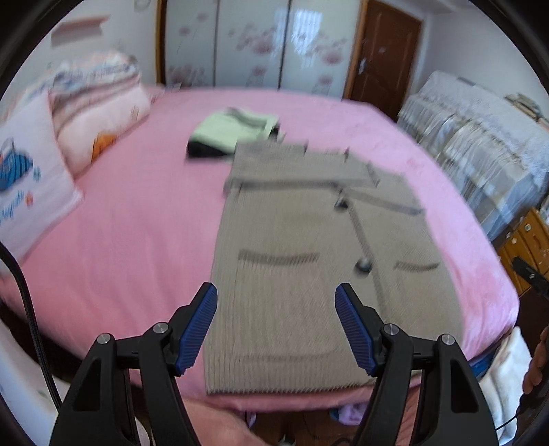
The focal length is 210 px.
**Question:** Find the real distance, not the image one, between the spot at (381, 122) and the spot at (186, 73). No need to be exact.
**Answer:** 199cm.

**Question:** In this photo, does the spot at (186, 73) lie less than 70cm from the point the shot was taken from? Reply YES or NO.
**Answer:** NO.

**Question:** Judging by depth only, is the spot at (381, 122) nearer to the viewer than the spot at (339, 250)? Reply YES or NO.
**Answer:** NO.

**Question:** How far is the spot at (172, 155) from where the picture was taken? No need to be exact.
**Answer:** 54cm.

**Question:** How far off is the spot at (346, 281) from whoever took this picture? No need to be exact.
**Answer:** 31cm.

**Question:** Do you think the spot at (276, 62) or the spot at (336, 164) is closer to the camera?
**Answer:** The spot at (336, 164).

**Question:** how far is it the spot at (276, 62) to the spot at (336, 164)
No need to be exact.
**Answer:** 183cm.

